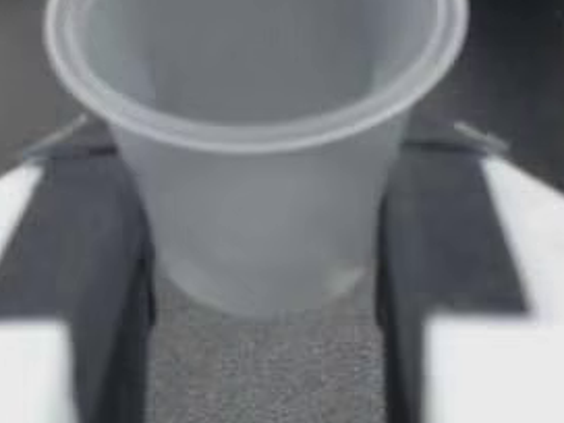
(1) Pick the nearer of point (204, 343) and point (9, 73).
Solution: Point (204, 343).
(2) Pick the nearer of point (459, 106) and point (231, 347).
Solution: Point (231, 347).
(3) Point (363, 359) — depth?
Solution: 377 millimetres.
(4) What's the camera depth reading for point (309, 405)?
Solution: 367 millimetres.
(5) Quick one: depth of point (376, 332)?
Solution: 384 millimetres.
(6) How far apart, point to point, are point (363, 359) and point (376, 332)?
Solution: 11 millimetres.
